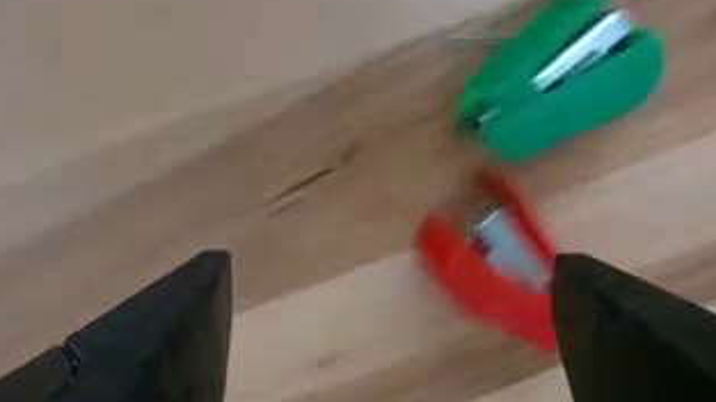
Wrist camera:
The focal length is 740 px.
The actual length of the green mini stapler seen at (570, 76) is close to 4 cm.
